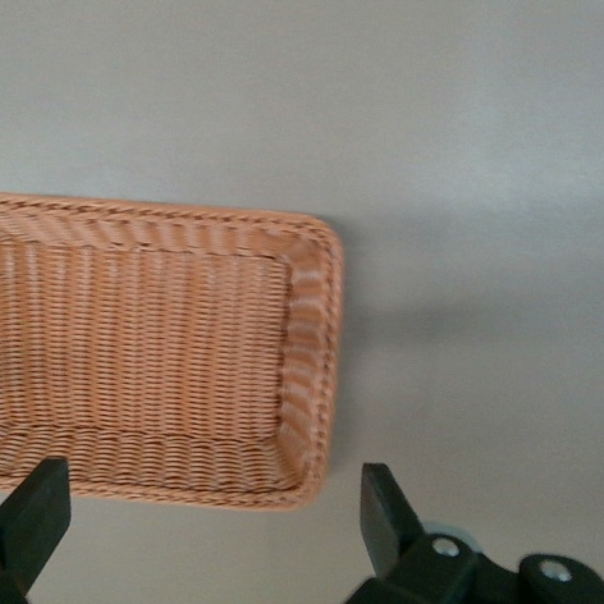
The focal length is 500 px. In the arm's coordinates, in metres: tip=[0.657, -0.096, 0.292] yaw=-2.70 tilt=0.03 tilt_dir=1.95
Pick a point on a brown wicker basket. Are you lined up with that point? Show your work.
Brown wicker basket: pixel (147, 342)
Where the gripper would land: (236, 333)
Offset right in the image ≈ -0.082 m
Offset up in the image ≈ -0.007 m
Image right, in the arm's axes = (cos(yaw), sin(yaw)) = (cos(-2.70), sin(-2.70)) = (-0.904, -0.427)
Image up, in the arm's axes = (-sin(yaw), cos(yaw)) = (0.427, -0.904)
Move = offset right · image right + offset up · image up = -0.082 · (-0.904, -0.427) + (-0.007) · (0.427, -0.904) = (0.071, 0.041) m
New position = tip + move = (0.657, -0.096) + (0.071, 0.041) = (0.728, -0.055) m
Length of the move = √(0.071² + 0.041²) = 0.082 m
Lined up (within 0.02 m)? 0.082 ≥ 0.02, so no
